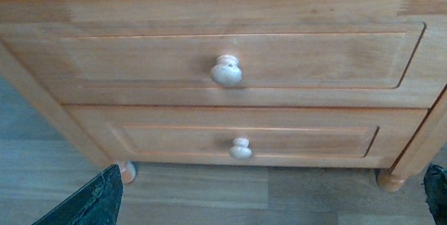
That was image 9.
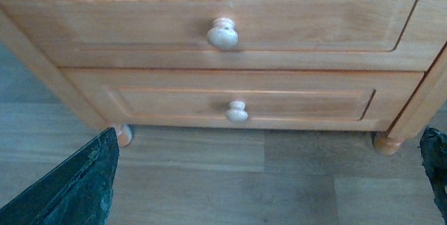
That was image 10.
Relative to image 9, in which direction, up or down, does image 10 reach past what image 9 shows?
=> down
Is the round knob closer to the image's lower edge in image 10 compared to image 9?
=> no
